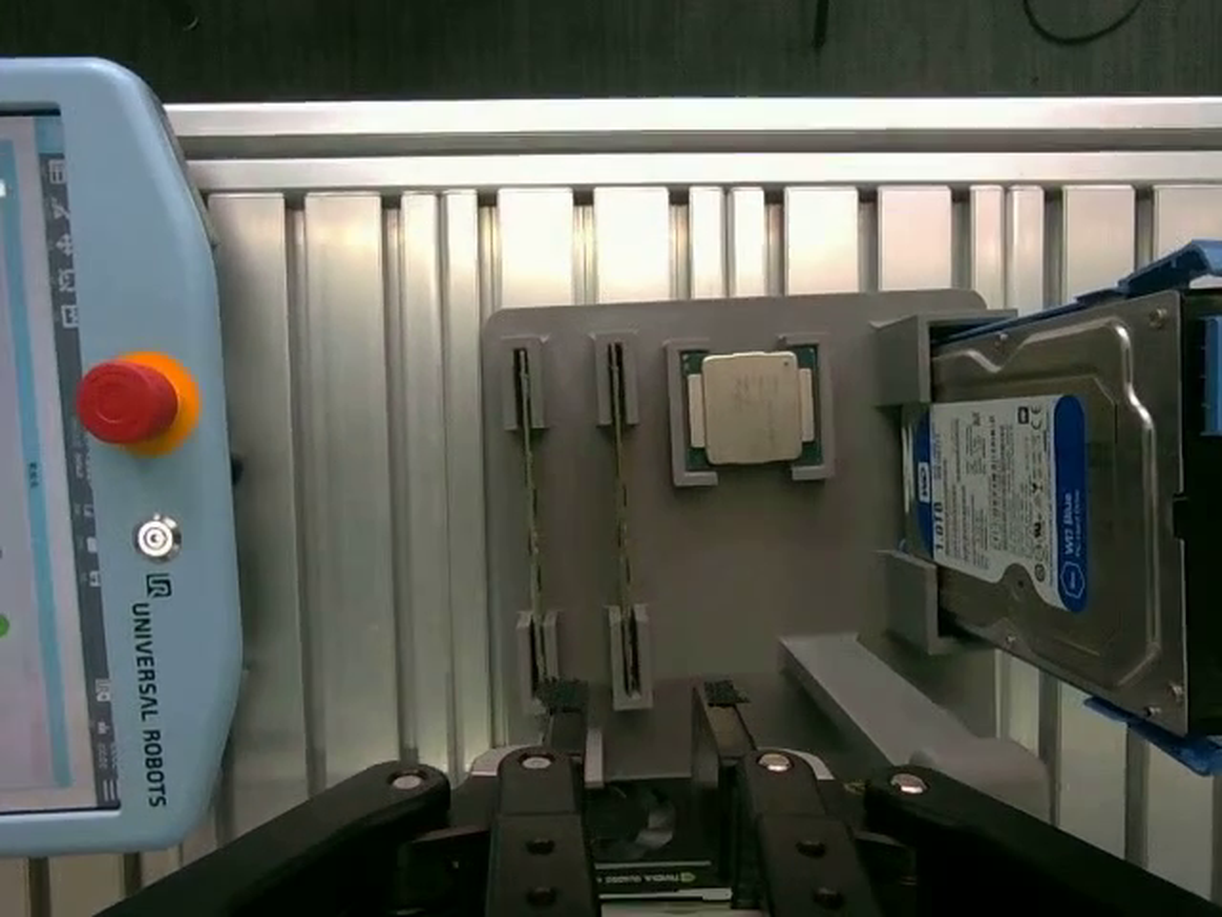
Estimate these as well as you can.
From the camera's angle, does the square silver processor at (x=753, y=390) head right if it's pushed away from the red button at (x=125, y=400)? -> yes
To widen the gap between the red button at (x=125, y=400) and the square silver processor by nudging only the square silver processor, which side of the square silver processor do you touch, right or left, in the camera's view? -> left
